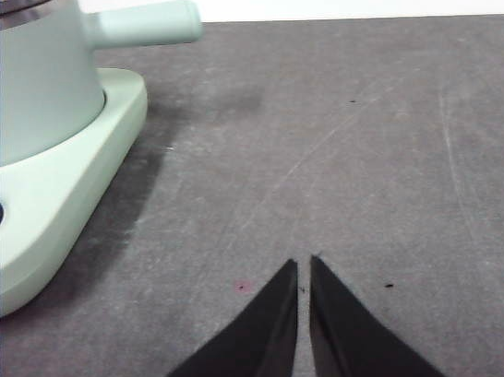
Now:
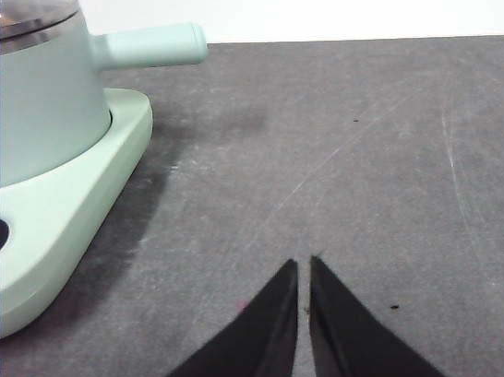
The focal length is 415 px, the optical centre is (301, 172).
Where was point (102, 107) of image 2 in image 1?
[95, 87]
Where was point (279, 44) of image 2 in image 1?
[275, 23]
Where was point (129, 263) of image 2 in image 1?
[126, 243]
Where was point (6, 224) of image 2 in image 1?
[0, 204]
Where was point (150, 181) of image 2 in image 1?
[145, 162]
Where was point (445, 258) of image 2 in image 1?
[440, 238]
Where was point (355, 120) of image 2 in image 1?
[352, 100]
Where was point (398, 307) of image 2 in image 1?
[392, 285]
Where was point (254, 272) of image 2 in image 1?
[250, 252]
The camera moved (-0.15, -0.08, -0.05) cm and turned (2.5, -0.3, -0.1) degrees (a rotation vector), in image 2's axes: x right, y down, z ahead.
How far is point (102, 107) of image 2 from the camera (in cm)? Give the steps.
In image 1: (95, 87)
Lens distortion: small
Corrected for the turn = (95, 87) rotated by (-2.5, 0.3, 0.1) degrees = (99, 106)
Disparity in x = 99 - 102 = -3 px, too small to triangulate
Estimated depth ≈ 31.6 cm
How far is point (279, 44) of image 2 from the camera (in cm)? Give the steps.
In image 1: (275, 23)
Lens distortion: small
Corrected for the turn = (275, 23) rotated by (-2.5, 0.3, 0.1) degrees = (278, 43)
Disparity in x = 278 - 279 = -1 px, too small to triangulate
Estimated depth ≈ 68.4 cm
